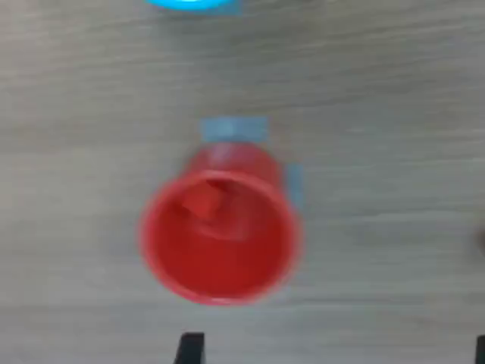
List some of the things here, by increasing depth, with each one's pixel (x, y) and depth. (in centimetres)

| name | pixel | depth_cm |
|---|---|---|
| blue tape | [238, 129] | 31.7 |
| red cup | [226, 230] | 34.5 |

